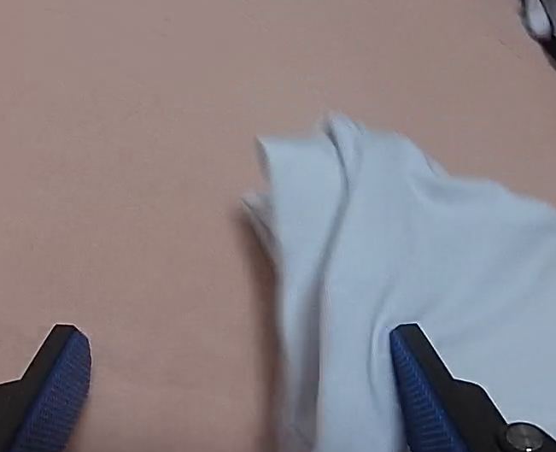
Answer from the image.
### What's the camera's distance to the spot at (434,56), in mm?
287 millimeters

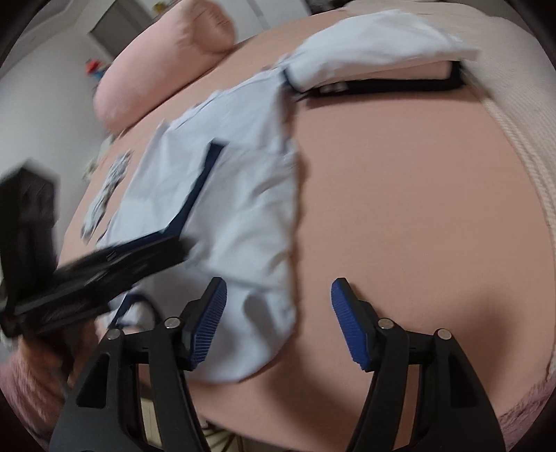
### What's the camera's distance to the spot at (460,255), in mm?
115 millimeters

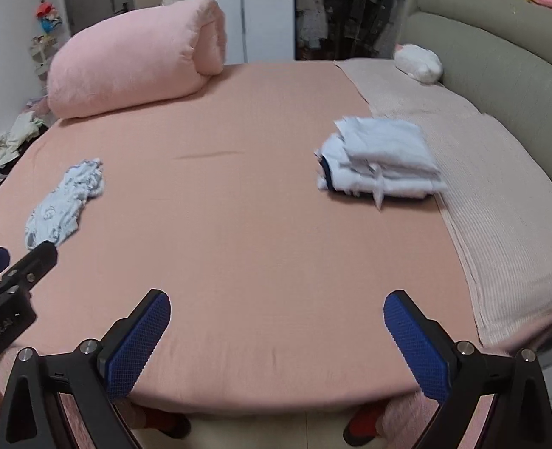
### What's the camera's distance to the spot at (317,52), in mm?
1819 millimeters

